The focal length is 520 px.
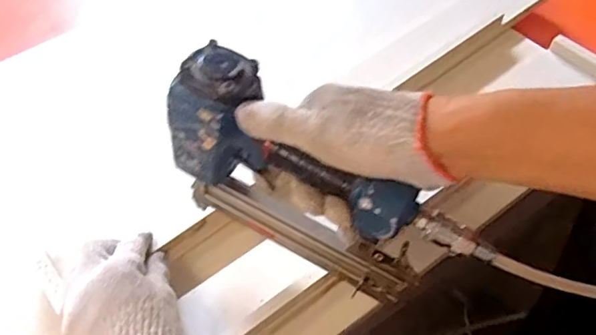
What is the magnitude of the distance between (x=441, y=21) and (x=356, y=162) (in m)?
0.533

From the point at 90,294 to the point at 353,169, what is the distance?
0.242m

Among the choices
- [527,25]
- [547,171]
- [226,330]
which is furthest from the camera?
[527,25]

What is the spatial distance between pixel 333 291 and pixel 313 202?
5.69 inches

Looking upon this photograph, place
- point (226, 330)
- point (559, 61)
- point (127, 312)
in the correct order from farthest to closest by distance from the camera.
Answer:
point (559, 61), point (226, 330), point (127, 312)

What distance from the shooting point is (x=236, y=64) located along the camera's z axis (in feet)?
1.269

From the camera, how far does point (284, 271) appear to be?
0.511 metres

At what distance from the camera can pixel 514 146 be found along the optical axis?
328 millimetres

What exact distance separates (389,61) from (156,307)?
1.818ft

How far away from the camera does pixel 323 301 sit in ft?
1.625

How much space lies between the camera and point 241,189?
46.7 centimetres

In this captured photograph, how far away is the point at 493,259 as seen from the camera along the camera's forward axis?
0.372 m

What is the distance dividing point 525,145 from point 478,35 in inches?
16.79

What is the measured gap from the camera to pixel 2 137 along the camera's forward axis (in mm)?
673

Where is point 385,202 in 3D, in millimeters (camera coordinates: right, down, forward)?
(62, 25, 365)

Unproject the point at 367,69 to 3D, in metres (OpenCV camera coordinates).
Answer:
(0.111, -0.157, 0.832)

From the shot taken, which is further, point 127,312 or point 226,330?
point 226,330

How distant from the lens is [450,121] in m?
0.335

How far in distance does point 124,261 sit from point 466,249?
0.279 m

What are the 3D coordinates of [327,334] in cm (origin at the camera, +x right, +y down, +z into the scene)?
(2.7, 15.4, 47.9)

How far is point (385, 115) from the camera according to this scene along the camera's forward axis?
346mm

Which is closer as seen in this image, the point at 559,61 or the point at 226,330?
the point at 226,330

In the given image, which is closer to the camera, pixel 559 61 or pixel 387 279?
pixel 387 279
